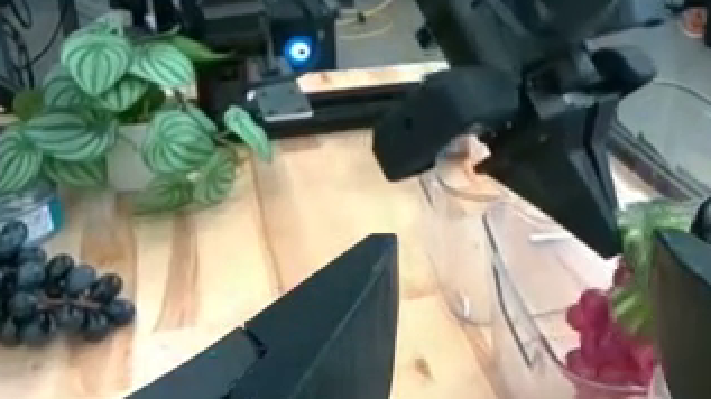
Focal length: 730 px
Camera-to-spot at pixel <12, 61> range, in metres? The spot at pixel <12, 61> sits about 1.821 meters away.
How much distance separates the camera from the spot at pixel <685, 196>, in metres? The camera is 0.620 meters from the spot at pixel <685, 196>.
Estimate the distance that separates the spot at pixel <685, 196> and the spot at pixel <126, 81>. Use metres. Around 0.490 meters, point to point.
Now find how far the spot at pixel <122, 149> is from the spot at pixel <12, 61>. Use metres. Just about 1.350 meters.
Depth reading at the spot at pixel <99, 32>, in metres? That's 0.638 meters.
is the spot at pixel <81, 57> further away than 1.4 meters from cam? No
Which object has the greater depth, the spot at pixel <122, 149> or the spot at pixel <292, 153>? My answer is the spot at pixel <292, 153>.
